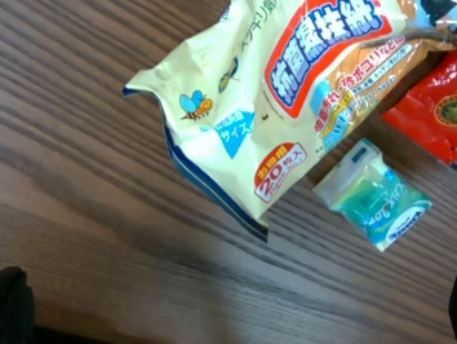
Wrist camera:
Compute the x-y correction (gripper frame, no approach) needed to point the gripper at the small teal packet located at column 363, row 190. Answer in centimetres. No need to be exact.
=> 8 cm to the right / 8 cm down
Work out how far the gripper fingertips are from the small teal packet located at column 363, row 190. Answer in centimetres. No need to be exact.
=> ~19 cm
